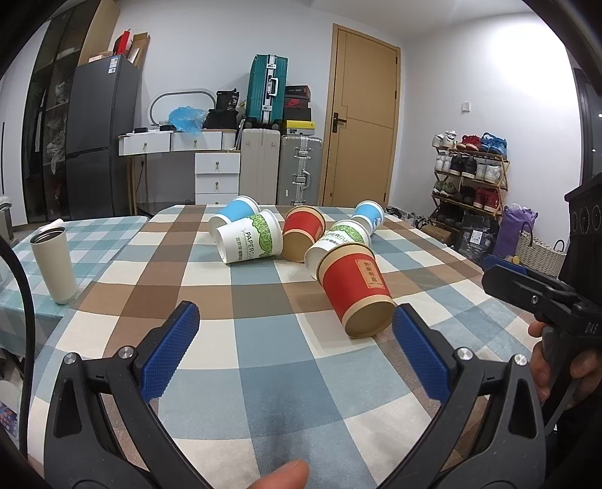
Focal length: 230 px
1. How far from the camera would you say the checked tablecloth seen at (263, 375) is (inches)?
7.1 in
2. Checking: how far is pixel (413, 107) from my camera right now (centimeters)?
258.1 cm
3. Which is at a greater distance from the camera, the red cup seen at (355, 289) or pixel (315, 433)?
the red cup seen at (355, 289)
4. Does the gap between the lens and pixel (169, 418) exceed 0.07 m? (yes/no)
yes
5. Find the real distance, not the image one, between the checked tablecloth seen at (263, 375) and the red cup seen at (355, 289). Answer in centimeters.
12.5 cm
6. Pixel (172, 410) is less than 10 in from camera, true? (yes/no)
yes
